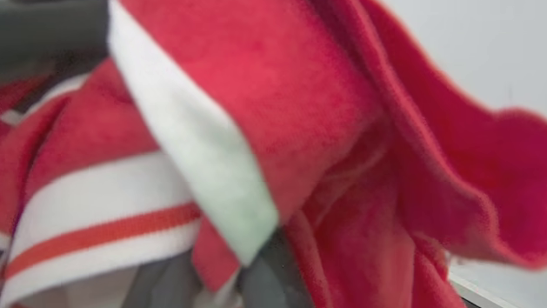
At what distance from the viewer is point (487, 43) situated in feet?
1.87

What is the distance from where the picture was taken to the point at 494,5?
54.6cm

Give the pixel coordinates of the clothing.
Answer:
(236, 54)

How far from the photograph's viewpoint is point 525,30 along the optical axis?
53.4cm

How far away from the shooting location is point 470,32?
578mm

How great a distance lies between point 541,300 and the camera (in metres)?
0.65

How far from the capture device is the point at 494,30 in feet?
1.83

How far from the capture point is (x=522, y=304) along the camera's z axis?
26.17 inches

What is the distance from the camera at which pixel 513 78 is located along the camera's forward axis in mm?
566
